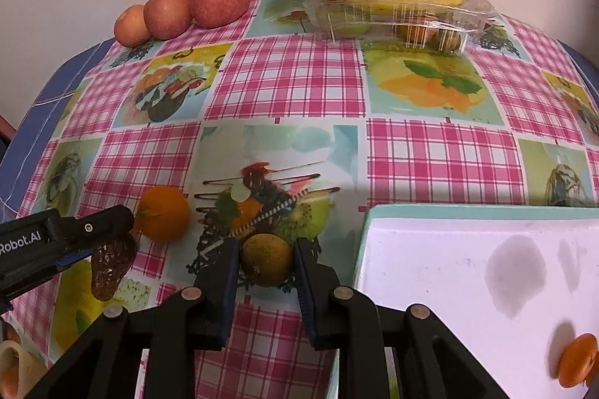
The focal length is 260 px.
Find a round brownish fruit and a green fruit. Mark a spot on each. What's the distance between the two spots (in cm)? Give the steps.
Round brownish fruit: pixel (265, 253), depth ≈ 10.7 cm
Green fruit: pixel (309, 217), depth ≈ 14.7 cm
Offset across the image ≈ 2.8 cm
Depth offset = 14.7 - 10.7 = 4.0 cm
Straight-line distance = sqrt(offset across the image^2 + depth offset^2) = sqrt(2.8^2 + 4.0^2) = 4.9 cm
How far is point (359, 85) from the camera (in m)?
0.175
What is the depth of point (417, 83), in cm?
16.4
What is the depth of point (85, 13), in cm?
35.5
